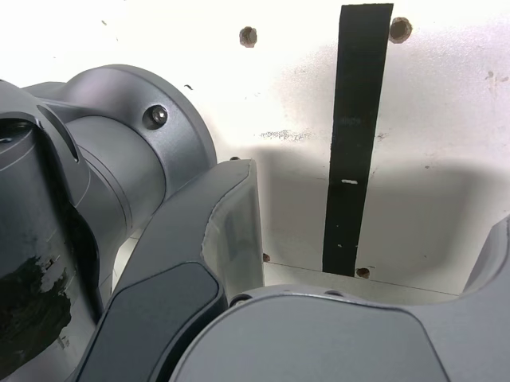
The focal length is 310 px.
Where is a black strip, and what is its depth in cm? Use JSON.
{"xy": [363, 23], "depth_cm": 12.6}
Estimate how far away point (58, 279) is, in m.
0.108
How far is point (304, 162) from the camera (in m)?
0.166
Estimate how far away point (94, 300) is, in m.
0.133
